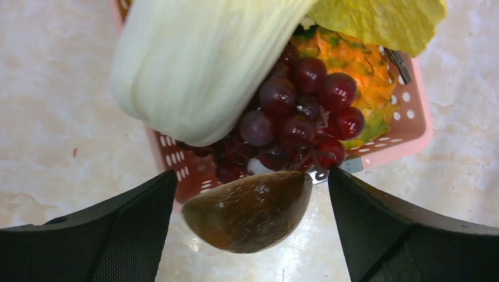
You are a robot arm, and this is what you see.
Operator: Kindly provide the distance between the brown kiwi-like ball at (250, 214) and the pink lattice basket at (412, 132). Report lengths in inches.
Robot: The distance is about 6 in.
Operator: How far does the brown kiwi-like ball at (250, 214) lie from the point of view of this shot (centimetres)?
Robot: Approximately 12 cm.
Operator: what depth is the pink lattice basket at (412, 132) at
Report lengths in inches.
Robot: It's 8 in away.
